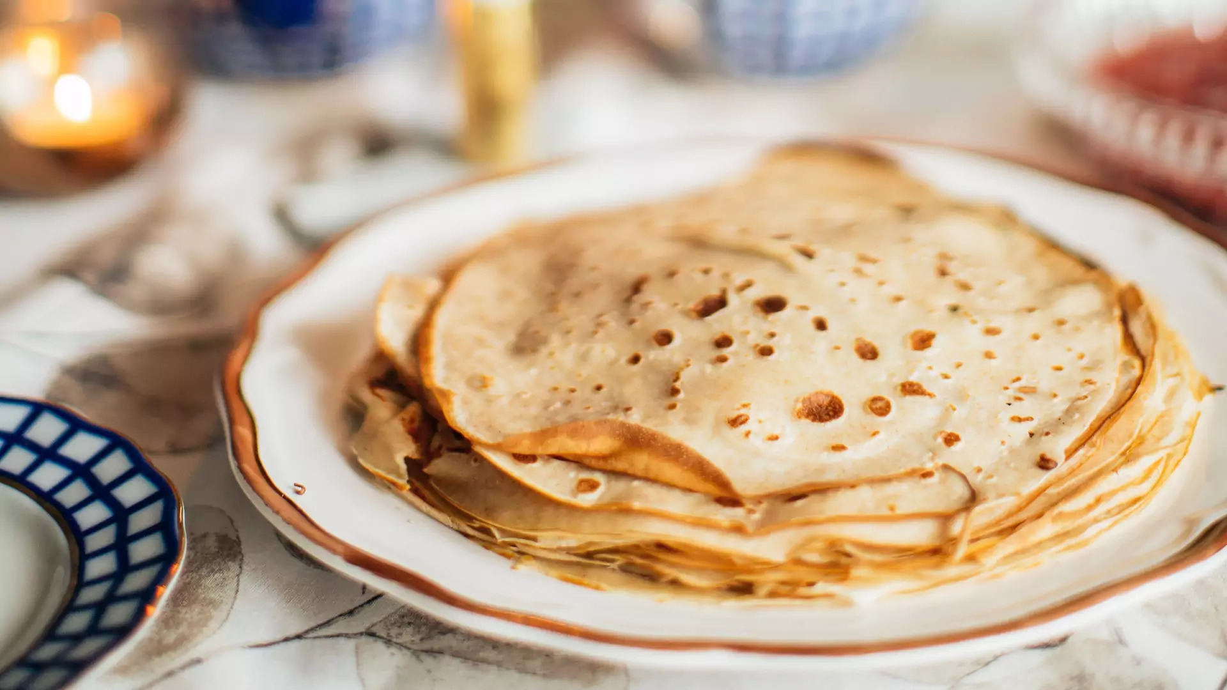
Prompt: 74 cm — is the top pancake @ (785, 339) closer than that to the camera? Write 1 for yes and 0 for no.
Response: 1

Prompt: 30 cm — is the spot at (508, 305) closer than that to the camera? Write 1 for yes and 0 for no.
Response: 0

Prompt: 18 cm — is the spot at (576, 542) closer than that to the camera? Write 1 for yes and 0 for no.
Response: 0

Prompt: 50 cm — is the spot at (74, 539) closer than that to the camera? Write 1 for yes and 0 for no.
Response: 1

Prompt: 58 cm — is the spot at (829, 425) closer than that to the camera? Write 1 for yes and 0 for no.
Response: 1

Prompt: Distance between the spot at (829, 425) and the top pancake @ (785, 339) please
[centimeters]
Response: Around 3.5 cm.

